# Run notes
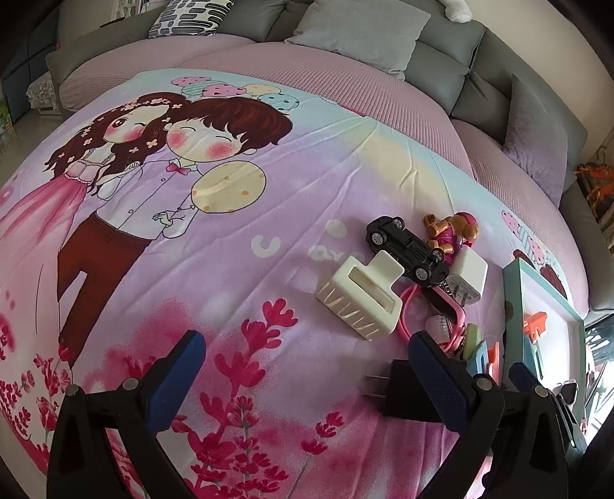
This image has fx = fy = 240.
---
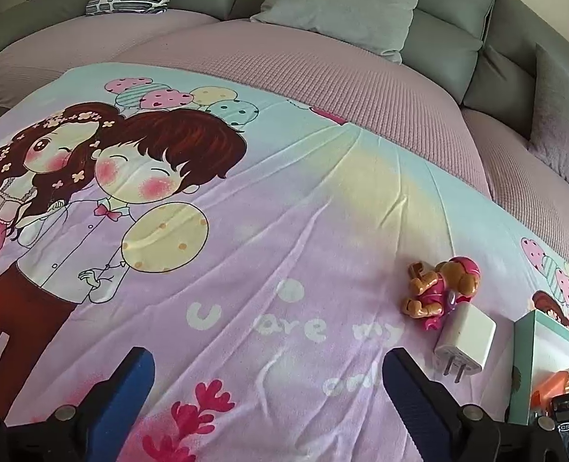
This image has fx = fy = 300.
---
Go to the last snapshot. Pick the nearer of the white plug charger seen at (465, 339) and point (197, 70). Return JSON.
{"result": "white plug charger seen at (465, 339)"}
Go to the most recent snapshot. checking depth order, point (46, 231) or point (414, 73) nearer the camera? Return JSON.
{"result": "point (46, 231)"}
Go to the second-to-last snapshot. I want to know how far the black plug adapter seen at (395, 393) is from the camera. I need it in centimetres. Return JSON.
{"result_cm": 11.9}
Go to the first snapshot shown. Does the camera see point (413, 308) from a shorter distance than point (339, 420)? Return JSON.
{"result": false}
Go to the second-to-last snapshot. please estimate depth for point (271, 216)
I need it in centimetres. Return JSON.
{"result_cm": 19.0}
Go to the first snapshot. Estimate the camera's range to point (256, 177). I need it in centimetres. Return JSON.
{"result_cm": 20.7}
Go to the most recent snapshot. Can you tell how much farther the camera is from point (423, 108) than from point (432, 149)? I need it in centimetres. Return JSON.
{"result_cm": 8.2}
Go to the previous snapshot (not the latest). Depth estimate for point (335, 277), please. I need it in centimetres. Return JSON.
{"result_cm": 14.1}
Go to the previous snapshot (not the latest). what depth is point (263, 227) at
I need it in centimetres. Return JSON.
{"result_cm": 18.3}
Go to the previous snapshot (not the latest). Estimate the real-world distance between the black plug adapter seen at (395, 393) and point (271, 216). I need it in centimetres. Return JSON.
{"result_cm": 15.7}
